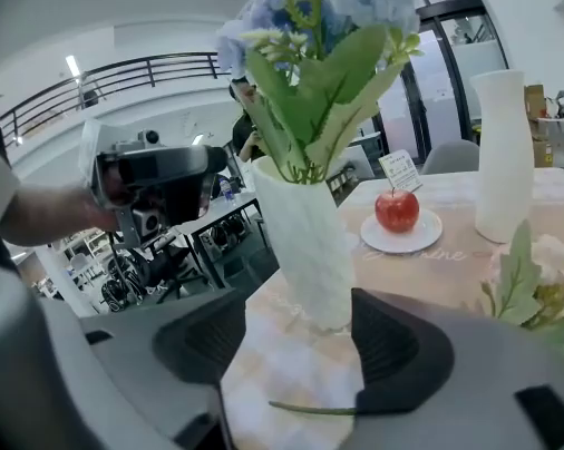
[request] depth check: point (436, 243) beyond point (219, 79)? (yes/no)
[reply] No.
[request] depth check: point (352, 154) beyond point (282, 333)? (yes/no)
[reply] Yes.
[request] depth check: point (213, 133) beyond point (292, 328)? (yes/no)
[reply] Yes.
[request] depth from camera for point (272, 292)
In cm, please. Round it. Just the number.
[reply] 29
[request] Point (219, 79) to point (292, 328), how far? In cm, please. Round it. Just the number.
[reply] 408
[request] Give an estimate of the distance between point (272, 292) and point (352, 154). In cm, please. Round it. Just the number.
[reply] 306
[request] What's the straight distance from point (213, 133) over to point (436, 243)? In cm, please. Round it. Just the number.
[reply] 582
